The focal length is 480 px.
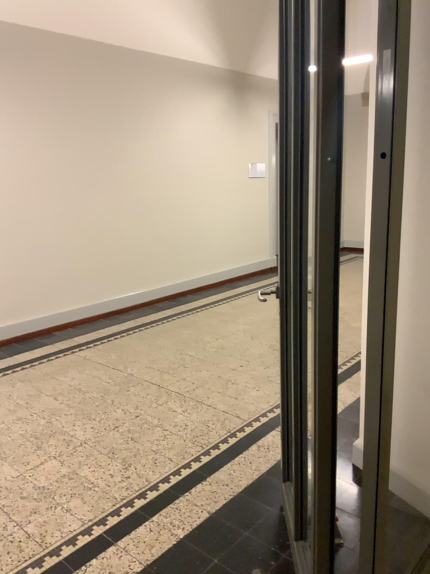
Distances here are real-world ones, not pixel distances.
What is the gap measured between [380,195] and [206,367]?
9.88 feet

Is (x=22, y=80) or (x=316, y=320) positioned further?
(x=22, y=80)

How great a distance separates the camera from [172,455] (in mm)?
2703

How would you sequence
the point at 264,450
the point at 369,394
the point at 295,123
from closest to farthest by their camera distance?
the point at 369,394 < the point at 295,123 < the point at 264,450

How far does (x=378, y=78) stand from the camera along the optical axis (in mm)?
1099

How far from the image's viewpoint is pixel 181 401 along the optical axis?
3.36 m

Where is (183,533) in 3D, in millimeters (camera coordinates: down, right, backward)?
(1099, -132, -2070)

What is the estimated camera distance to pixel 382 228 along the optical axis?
1126mm

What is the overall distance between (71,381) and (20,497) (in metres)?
1.42

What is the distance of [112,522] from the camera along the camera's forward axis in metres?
2.18

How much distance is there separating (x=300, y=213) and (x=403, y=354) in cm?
77

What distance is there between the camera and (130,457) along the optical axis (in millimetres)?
2686

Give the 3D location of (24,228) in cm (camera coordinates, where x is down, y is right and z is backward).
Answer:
(-51, -187, -470)

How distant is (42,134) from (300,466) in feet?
13.5

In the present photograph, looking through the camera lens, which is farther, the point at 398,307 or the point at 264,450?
the point at 264,450

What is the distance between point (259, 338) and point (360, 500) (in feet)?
10.8

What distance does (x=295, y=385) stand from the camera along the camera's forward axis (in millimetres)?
2107

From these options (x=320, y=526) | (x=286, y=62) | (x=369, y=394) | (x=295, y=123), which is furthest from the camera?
(x=295, y=123)

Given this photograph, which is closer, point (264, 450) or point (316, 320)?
point (316, 320)

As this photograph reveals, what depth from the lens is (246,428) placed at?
2982mm

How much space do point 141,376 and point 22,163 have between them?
2.43m

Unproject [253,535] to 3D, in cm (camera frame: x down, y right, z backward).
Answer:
(109, 17, -203)

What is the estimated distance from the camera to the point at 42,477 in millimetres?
2514
